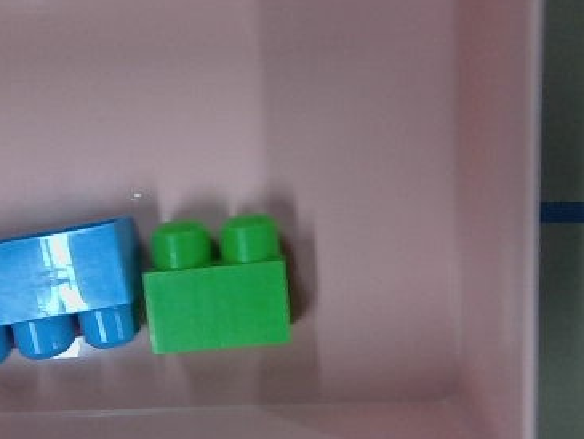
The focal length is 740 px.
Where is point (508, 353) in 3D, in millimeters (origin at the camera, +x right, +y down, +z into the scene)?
(83, 51, 283)

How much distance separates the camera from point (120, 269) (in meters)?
0.33

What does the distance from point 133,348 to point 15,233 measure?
0.262ft

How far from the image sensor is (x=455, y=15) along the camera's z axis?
1.127 feet

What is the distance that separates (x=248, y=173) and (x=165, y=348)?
0.295 ft

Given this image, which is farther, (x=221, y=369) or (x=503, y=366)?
(x=221, y=369)

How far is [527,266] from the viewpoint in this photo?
10.33 inches

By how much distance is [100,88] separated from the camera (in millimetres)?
352

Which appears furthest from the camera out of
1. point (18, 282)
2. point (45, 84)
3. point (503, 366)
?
point (45, 84)

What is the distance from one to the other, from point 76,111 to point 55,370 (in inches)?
5.02

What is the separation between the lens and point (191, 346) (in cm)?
32.7

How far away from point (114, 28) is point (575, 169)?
226mm

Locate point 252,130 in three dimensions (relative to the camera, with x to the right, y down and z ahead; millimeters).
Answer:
(-19, -42, 352)

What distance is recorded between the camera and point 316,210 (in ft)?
1.16

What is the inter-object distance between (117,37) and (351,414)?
8.23 inches

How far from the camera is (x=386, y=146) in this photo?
0.35m

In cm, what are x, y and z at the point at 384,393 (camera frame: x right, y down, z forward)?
(4.6, 8.5, 36.3)

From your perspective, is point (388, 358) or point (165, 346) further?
point (388, 358)

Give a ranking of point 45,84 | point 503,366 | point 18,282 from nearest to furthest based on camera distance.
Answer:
point 503,366 → point 18,282 → point 45,84

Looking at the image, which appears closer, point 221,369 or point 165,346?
point 165,346

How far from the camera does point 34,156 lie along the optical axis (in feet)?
1.17

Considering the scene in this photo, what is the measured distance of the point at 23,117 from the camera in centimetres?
35.5
